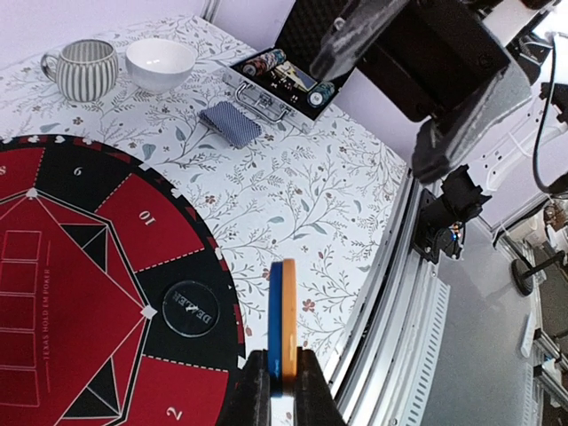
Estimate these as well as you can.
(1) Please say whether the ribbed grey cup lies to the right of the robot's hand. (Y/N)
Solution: N
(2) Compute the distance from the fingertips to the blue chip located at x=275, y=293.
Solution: 1 in
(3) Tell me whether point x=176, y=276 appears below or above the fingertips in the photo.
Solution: above
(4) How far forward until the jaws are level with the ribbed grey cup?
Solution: 13 in
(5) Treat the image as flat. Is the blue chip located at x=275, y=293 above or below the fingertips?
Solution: above
